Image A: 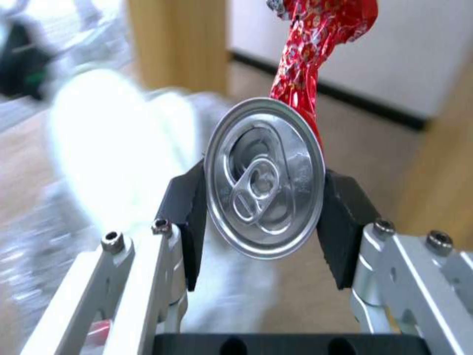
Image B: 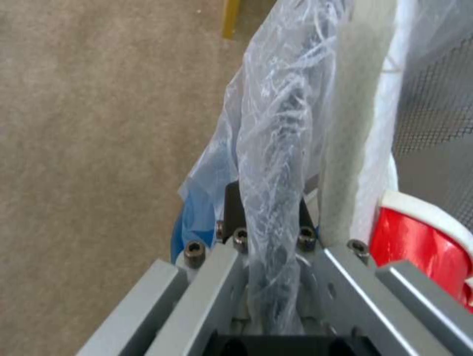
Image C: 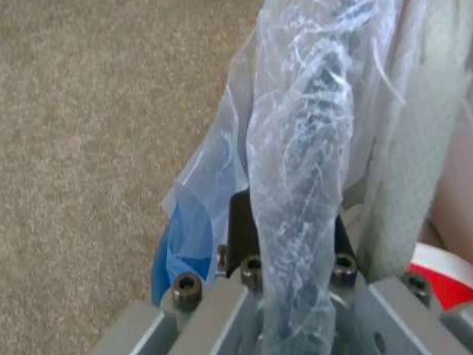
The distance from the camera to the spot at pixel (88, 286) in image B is 33.6 centimeters.
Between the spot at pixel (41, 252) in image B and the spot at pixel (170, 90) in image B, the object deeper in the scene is the spot at pixel (170, 90) in image B.
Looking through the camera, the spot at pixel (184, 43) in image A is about 66.0 centimeters away.
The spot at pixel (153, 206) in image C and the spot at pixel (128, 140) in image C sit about 6.7 centimeters from each other.
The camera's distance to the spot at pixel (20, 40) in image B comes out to 43.2 centimeters.
